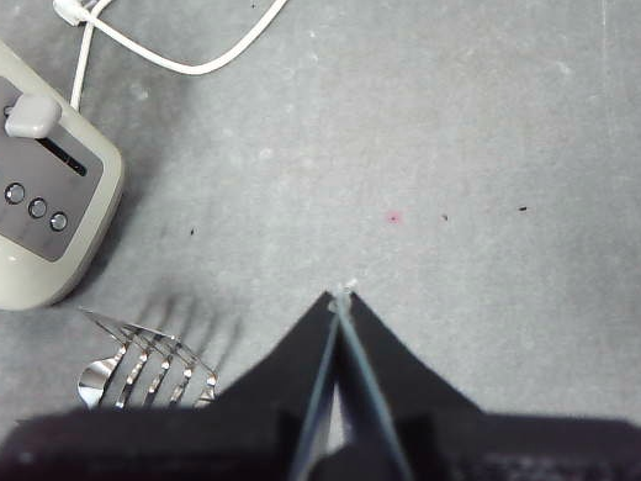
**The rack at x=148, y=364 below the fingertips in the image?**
yes

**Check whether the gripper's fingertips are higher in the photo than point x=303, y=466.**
yes

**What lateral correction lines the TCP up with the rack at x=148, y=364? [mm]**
left: 139 millimetres

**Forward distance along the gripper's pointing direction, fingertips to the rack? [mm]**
204 millimetres

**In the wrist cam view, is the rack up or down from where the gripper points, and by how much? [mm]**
down: 178 millimetres

